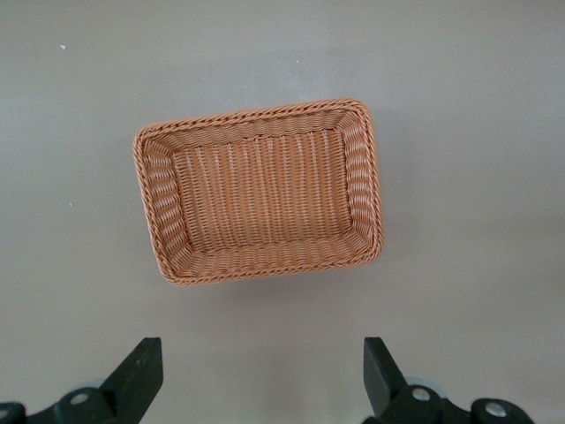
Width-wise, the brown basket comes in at 24 centimetres.
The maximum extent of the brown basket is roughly 34 centimetres.
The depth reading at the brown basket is 55 centimetres.
